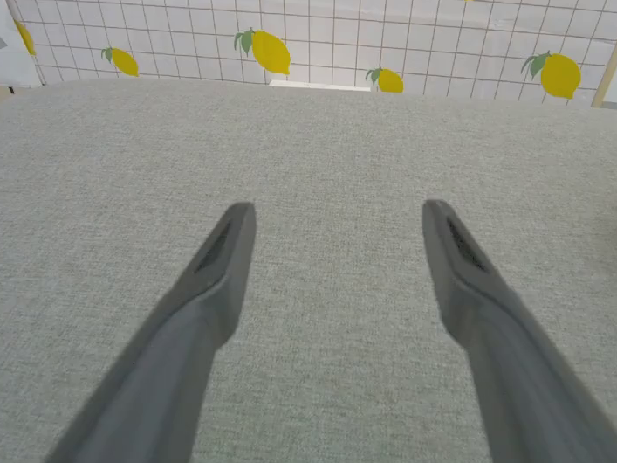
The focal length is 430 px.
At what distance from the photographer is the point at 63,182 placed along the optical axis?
0.885 ft

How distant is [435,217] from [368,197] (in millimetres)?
151

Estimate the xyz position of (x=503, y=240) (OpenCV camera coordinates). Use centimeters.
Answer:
(10.2, 0.5, 22.2)

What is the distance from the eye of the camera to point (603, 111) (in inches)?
13.91

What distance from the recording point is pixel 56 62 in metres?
0.941

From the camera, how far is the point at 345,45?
816 mm

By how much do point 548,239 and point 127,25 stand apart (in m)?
0.919

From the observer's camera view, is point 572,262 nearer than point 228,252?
No

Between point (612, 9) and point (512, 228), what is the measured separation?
2.450ft

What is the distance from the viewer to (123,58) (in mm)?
910

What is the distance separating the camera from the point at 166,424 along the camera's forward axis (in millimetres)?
66

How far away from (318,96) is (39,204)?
0.232 metres

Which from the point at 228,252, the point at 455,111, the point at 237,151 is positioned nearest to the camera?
the point at 228,252

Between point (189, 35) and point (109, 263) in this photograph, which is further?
point (189, 35)

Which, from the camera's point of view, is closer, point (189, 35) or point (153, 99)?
point (153, 99)

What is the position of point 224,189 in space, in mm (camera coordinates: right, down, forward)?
(-50, -26, 257)

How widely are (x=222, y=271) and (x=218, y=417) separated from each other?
10.1cm

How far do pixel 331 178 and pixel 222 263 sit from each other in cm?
18.3

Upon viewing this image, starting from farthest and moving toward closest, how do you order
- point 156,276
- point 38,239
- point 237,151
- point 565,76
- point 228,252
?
point 565,76, point 237,151, point 38,239, point 156,276, point 228,252

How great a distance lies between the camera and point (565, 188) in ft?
0.838

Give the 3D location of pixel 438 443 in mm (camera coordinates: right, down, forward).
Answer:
(46, 74, 156)

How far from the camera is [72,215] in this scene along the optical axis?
0.245 meters

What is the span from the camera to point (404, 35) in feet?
2.576
